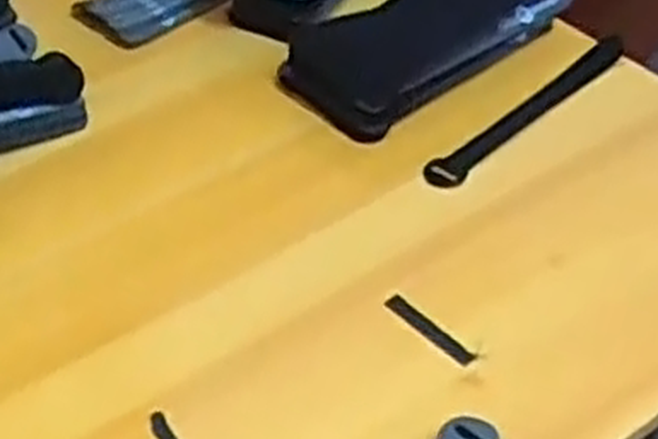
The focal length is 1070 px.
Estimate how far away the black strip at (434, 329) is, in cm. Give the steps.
Edge pixels: (388, 297), (472, 362)
Actual span ~ 5.8 cm
Span in the image = sqrt((472 - 388)**2 + (362 - 297)**2) = 106 px
Depth = focal length * actual span / span in the image = 1070 * 5.8 / 106 = 58.5 cm
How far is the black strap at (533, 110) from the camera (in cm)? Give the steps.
Edge pixels: (427, 183), (622, 45)
Actual span ~ 15.7 cm
Span in the image = sqrt((622 - 427)**2 + (183 - 45)**2) = 239 px
Depth = focal length * actual span / span in the image = 1070 * 15.7 / 239 = 70.3 cm
